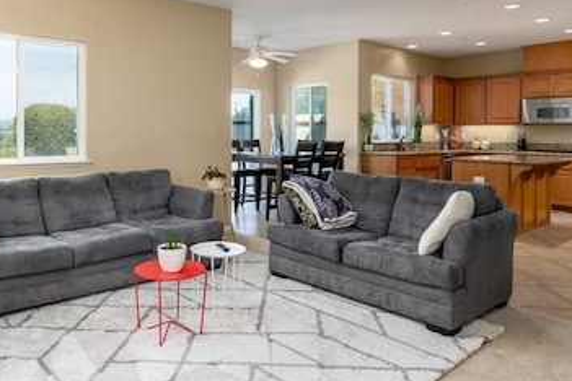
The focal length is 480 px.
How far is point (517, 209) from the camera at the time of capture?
6.20 meters

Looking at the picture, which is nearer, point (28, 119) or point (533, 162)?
point (28, 119)

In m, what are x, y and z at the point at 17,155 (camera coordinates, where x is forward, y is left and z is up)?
(4.12, 2.49, 0.32)

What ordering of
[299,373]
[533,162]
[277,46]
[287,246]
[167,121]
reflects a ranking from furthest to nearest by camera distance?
[277,46], [533,162], [167,121], [287,246], [299,373]

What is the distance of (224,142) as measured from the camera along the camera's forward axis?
5785 mm

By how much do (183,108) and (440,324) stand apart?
136 inches

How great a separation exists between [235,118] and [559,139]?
543 cm

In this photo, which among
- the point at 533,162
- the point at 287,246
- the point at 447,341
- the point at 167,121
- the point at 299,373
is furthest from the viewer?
the point at 533,162

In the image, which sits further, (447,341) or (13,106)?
(13,106)

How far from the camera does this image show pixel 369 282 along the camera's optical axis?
11.5 feet

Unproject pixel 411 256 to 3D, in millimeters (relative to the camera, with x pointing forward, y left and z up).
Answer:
(3290, -778, -404)

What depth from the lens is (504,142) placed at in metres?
9.20

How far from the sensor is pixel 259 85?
28.6 feet

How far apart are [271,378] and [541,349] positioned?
161 centimetres

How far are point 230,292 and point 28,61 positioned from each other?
9.20 feet

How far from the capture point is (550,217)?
7.00m

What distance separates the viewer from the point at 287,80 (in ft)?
28.6

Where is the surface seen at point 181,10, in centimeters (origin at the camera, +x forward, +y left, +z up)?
(513, 119, 205)

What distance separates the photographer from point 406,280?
130 inches

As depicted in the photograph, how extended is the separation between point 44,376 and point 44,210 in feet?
5.69

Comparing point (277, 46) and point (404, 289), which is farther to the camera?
point (277, 46)

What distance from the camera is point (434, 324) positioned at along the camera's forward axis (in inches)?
125

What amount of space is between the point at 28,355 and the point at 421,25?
6093 millimetres
